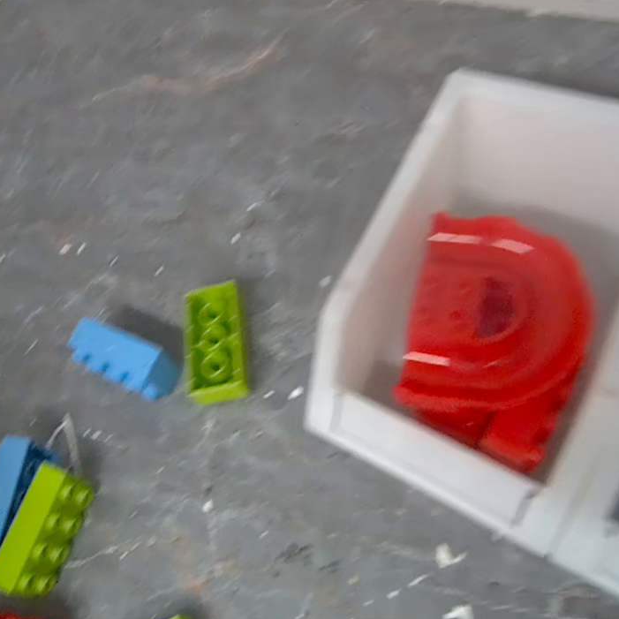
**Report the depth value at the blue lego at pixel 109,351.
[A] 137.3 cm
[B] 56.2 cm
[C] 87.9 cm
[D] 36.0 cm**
[D] 36.0 cm

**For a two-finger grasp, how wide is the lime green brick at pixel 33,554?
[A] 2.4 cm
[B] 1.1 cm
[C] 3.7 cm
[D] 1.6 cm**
[C] 3.7 cm

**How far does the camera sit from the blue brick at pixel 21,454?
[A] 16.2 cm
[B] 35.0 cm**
[B] 35.0 cm

